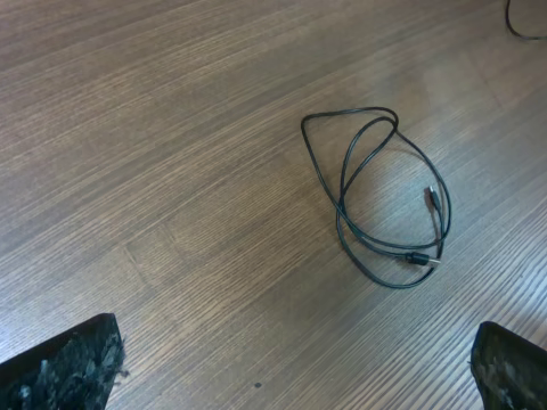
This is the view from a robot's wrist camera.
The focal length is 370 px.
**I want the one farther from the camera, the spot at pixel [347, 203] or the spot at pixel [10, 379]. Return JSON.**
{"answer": "spot at pixel [347, 203]"}

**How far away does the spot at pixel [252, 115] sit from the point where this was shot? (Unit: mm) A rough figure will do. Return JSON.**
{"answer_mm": 380}

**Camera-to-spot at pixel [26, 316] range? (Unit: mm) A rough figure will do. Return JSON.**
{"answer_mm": 295}

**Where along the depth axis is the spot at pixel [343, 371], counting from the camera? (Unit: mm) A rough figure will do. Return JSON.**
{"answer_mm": 339}

